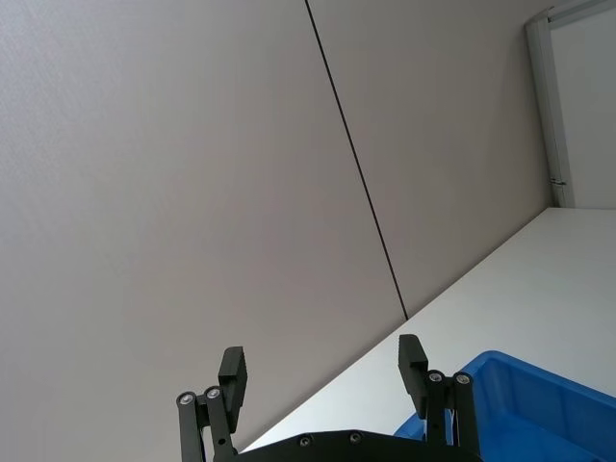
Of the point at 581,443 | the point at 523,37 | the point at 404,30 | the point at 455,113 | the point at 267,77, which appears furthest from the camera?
the point at 523,37

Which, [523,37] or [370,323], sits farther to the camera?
[523,37]

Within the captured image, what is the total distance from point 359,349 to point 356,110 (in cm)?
32.7

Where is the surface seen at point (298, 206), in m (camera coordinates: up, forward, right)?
(0.023, 0.464, -0.013)

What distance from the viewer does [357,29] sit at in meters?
0.495

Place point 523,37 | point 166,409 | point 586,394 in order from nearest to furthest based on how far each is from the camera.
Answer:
point 586,394, point 166,409, point 523,37

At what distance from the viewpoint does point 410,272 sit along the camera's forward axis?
0.573 meters

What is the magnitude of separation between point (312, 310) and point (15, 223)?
0.320m

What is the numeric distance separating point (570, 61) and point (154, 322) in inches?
28.72

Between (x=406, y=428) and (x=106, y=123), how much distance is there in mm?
378

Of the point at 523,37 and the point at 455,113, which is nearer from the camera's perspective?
the point at 455,113

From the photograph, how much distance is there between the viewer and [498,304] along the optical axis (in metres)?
0.538

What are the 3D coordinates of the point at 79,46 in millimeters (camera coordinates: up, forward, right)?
(160, 335, -205)

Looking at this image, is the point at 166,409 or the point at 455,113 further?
the point at 455,113

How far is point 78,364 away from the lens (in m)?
0.345

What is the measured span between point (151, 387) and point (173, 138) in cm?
25.3

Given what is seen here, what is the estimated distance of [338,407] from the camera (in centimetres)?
45.0

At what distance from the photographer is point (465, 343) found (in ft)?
1.597

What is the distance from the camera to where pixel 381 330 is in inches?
21.56

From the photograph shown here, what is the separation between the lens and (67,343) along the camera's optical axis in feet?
1.117

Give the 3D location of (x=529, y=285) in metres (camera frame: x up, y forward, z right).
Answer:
(-0.088, 0.555, 0.325)

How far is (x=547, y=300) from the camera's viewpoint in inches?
20.14

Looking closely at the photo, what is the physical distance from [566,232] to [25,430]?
785 millimetres
